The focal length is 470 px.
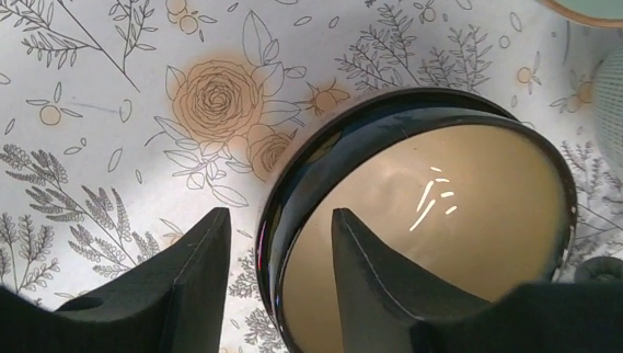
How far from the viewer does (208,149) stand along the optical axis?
9.02 inches

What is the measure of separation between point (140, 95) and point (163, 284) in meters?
0.152

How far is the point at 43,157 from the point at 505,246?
0.211 m

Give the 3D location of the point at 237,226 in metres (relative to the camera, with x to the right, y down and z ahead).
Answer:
(-0.039, 0.026, 0.246)

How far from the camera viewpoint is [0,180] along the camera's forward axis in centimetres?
21.3

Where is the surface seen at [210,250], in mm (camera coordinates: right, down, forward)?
(-23, 16, 105)

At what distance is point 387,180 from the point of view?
0.644ft

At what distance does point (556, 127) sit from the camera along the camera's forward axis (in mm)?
269

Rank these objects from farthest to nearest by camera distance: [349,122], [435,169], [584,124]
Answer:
[584,124] > [435,169] > [349,122]

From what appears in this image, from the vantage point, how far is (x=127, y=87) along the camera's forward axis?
0.695ft

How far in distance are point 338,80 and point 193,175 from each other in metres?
0.086

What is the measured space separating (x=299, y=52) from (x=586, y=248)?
21.9cm

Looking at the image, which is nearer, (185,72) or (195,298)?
(195,298)

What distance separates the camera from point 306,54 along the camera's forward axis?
22.5 centimetres

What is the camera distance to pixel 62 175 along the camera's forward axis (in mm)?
218

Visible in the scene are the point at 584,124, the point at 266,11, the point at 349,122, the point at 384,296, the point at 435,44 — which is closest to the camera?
the point at 384,296

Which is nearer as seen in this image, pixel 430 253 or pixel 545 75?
pixel 430 253

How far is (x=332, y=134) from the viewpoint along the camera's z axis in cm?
17.1

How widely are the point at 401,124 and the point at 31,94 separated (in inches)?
6.43

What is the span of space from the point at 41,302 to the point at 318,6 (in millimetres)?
202

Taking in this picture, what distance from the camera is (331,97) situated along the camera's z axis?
0.235m

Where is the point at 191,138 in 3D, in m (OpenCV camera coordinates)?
(-0.059, -0.018, 0.226)

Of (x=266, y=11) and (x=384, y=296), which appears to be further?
(x=266, y=11)
